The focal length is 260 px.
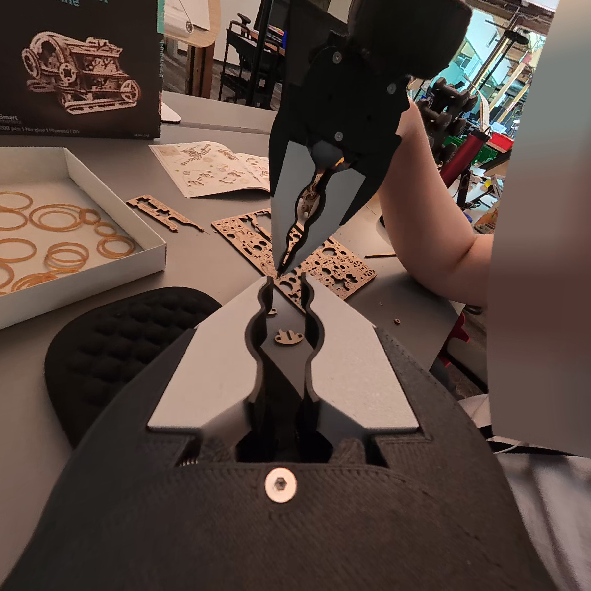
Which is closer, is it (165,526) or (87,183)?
(165,526)

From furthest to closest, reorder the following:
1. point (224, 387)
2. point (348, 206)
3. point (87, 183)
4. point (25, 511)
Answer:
point (87, 183) → point (348, 206) → point (25, 511) → point (224, 387)

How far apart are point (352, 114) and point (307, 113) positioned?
0.030 meters

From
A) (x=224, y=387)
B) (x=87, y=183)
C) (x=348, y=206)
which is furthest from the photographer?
(x=87, y=183)

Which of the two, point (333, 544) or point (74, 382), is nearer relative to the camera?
point (333, 544)

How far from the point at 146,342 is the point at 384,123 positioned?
0.741 ft

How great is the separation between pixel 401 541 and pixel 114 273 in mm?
240

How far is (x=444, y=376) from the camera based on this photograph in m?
0.491

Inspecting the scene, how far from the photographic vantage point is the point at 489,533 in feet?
0.155

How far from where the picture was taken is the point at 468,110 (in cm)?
110.0

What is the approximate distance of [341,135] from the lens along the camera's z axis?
0.621 ft

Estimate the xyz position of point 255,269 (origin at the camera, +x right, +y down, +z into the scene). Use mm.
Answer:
(-48, -30, 306)

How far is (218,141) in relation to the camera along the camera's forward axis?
1.698ft

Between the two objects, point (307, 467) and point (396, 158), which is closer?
point (307, 467)

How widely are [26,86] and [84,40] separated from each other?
0.080 metres

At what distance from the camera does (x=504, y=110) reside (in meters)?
4.867

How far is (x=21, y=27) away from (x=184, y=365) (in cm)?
41.0

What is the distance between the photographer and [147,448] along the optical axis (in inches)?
2.30

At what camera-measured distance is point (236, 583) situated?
0.038 m

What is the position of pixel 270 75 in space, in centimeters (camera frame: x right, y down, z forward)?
(-22.5, -185.8, 226.9)

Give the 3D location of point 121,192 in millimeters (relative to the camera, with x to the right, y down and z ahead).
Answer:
(-205, -120, 307)

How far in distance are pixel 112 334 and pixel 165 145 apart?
1.191 feet

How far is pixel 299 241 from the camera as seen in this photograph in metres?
0.231
